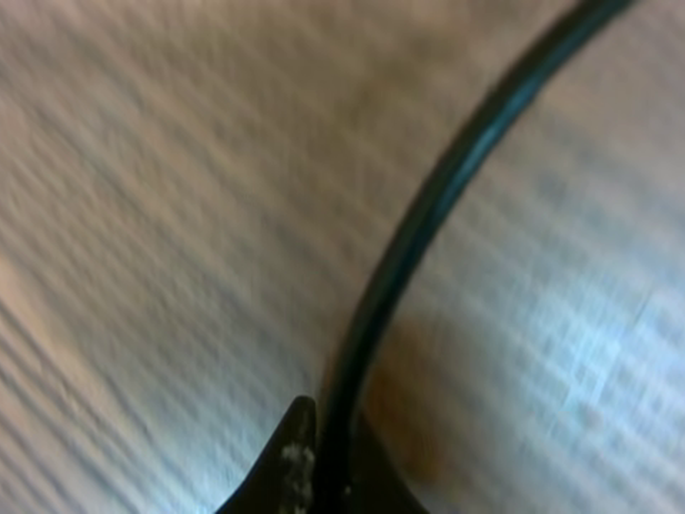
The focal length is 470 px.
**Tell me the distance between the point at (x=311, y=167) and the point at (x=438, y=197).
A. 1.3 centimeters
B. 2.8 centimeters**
B

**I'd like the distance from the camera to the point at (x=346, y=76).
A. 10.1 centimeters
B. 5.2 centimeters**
A

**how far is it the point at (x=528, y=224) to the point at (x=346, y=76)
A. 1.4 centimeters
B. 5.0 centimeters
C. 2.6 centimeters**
B

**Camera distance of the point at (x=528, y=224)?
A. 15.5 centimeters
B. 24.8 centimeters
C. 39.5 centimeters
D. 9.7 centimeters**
D

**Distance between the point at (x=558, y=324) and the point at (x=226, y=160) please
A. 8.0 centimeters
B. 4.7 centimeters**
A

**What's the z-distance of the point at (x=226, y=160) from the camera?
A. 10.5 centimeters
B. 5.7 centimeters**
A

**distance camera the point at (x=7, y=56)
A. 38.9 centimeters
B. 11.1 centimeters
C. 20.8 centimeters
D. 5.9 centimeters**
B

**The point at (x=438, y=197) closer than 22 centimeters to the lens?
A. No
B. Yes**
B

